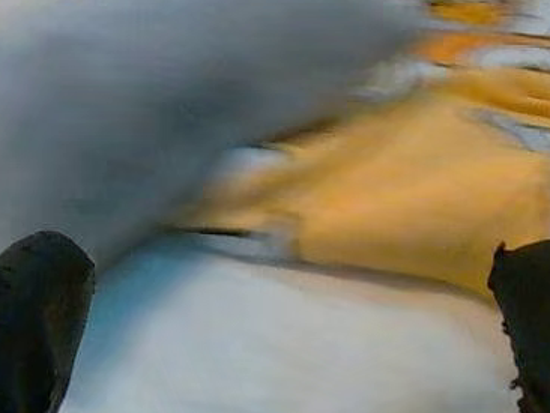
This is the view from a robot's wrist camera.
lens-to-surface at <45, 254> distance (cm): 8.8
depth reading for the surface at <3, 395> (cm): 6.6
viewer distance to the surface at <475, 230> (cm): 37.8
